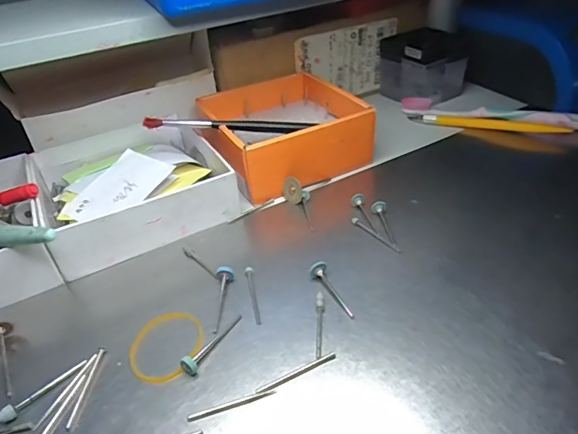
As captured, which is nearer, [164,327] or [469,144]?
[164,327]

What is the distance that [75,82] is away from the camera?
0.425 metres

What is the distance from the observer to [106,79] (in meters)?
0.436

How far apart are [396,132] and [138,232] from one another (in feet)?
0.886

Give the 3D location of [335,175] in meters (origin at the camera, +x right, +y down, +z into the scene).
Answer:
(0.039, -0.035, 0.370)

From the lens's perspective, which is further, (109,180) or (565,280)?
(109,180)

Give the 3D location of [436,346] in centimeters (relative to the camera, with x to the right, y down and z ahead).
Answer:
(7.7, 6.7, 22.6)

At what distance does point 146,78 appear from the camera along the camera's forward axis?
0.452m

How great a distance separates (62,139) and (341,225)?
0.254 meters

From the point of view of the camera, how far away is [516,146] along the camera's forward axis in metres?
0.405

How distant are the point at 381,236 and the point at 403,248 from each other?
0.060 ft

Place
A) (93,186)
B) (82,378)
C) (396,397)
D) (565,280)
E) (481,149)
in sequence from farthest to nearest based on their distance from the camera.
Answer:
(481,149)
(93,186)
(565,280)
(82,378)
(396,397)

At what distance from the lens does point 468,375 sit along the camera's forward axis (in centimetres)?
21.1

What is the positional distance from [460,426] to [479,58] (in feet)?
1.371

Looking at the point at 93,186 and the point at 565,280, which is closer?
the point at 565,280

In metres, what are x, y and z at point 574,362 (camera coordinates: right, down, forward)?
(0.140, 0.071, 0.214)

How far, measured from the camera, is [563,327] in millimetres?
230

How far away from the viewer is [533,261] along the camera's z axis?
0.888ft

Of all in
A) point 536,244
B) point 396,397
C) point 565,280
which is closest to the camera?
point 396,397

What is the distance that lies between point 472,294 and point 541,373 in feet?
0.177

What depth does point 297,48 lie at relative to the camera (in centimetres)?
42.9

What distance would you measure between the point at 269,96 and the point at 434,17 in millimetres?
221

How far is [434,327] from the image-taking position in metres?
0.236
